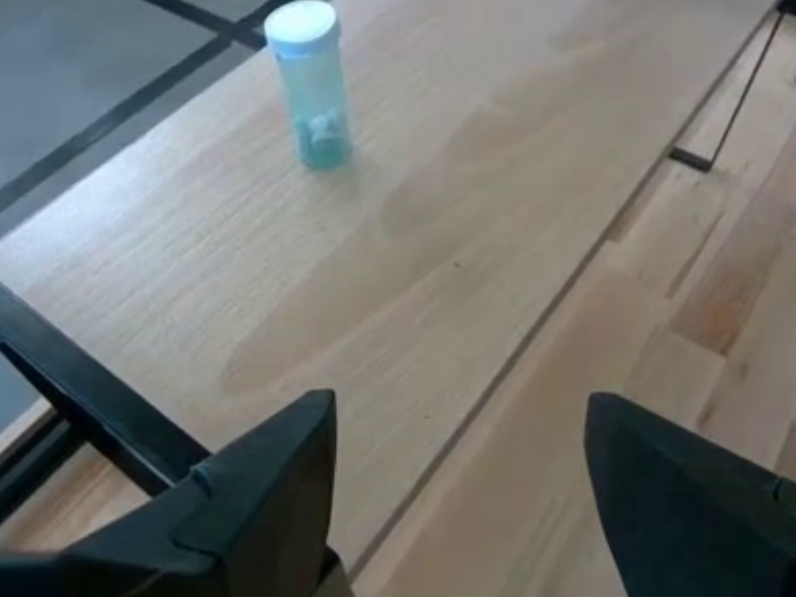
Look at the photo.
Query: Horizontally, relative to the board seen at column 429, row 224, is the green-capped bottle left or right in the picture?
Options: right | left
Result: left
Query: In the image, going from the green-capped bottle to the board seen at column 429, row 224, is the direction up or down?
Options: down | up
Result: down
